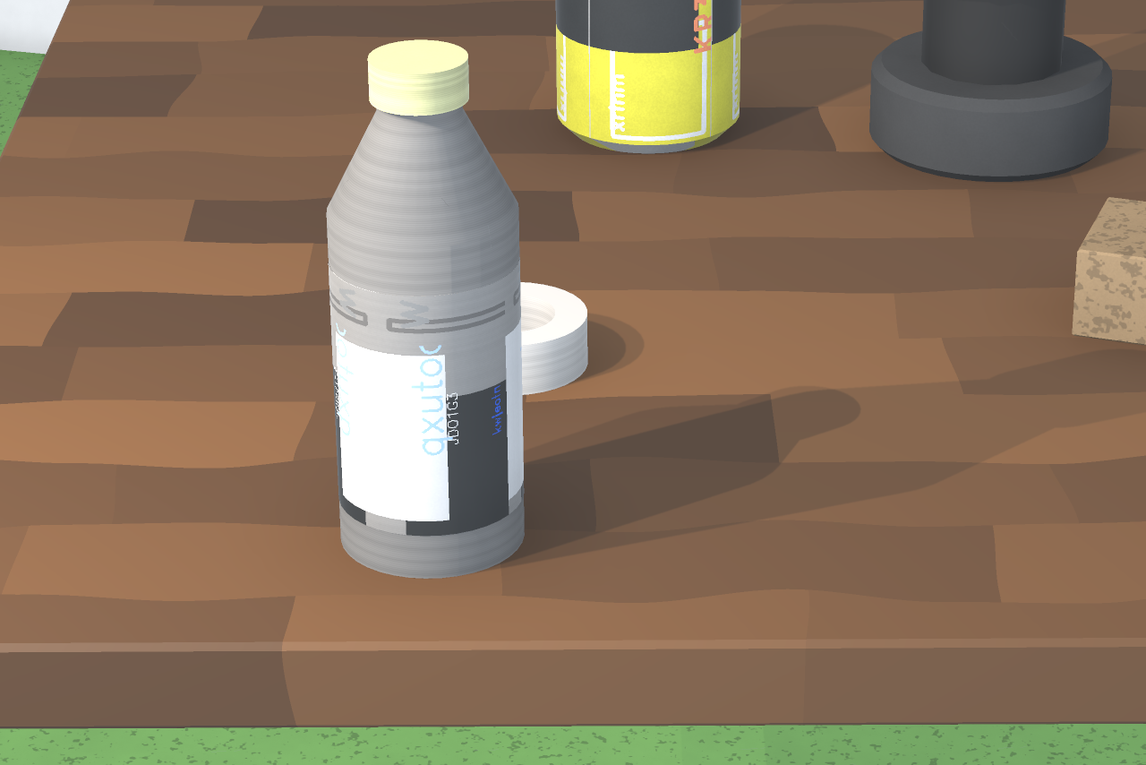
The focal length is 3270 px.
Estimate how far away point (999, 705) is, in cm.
98.8
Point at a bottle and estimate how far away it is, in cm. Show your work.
Pixel: (426, 329)
Edges: (419, 40), (430, 577)
Size in the image = sqrt((430 - 419)^2 + (577 - 40)^2) = 537 px
Actual size ≈ 16.7 cm
Distance = focal length * actual size / size in the image = 3270 * 16.7 / 537 = 101.7 cm
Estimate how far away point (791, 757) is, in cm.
247.6
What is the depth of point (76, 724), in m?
0.993
